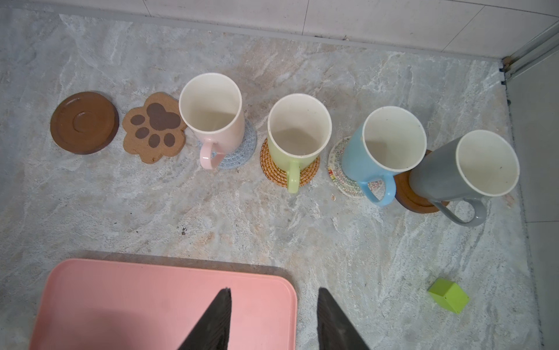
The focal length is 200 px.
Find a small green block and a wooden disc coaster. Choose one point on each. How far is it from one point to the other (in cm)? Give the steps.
Small green block: at (447, 295), depth ≈ 29.4 cm
Wooden disc coaster: at (84, 122), depth ≈ 36.2 cm
Offset in the image plane ≈ 66.3 cm
Depth offset = 36.2 - 29.4 = 6.8 cm
Distance = √(offset in the image plane² + depth offset²) = √(66.3² + 6.8²) = 66.6 cm
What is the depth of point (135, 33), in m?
0.413
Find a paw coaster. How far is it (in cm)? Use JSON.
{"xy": [154, 127], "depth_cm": 36.7}
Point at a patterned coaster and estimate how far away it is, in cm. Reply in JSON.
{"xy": [338, 173], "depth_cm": 34.9}
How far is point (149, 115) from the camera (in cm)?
37.1
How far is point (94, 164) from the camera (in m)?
0.357
